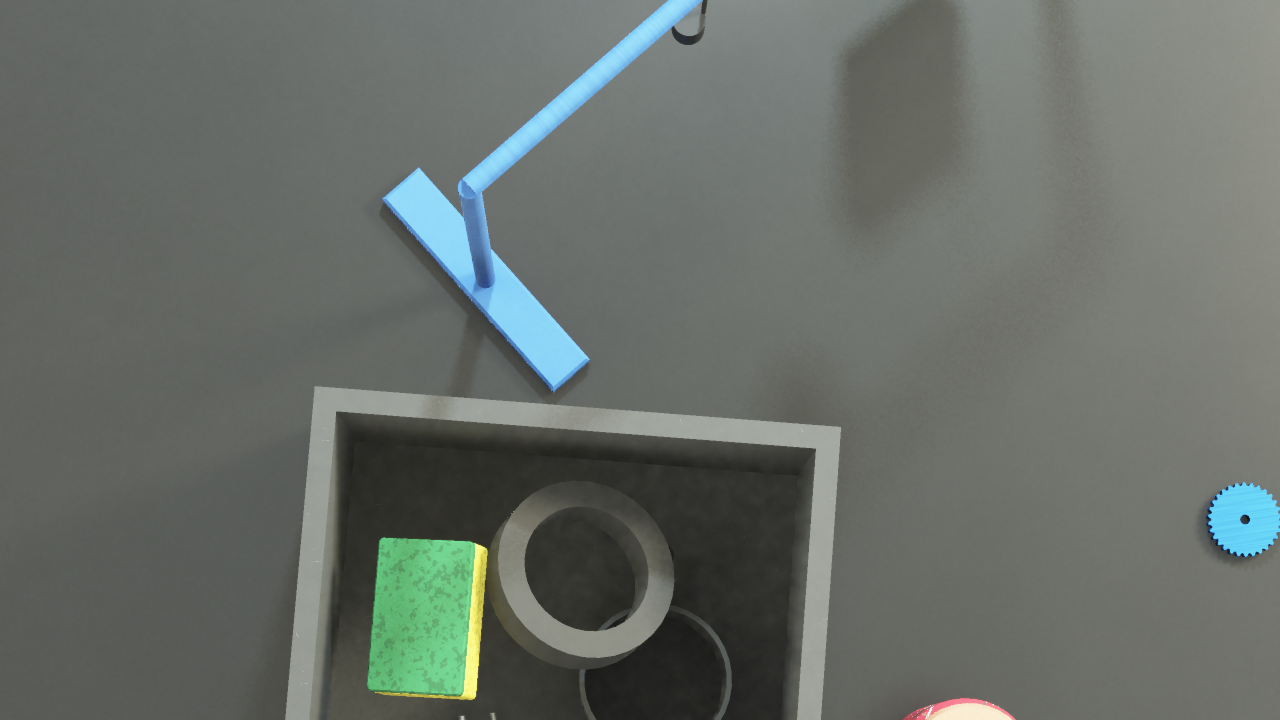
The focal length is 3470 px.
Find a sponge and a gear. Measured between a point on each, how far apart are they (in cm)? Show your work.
Sponge: at (427, 618), depth ≈ 199.7 cm
Gear: at (1231, 523), depth ≈ 213.5 cm
Offset in the image plane ≈ 48.8 cm
Depth offset = 213.5 - 199.7 = 13.8 cm
Total distance = sqrt(offset in the image plane^2 + depth offset^2) = sqrt(48.8^2 + 13.8^2) = 50.7 cm
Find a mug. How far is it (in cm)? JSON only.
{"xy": [662, 674], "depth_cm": 211.8}
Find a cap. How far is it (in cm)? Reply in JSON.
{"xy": [690, 27], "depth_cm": 191.0}
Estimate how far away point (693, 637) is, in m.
2.121
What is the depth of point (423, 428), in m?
2.029
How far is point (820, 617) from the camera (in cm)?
196.1
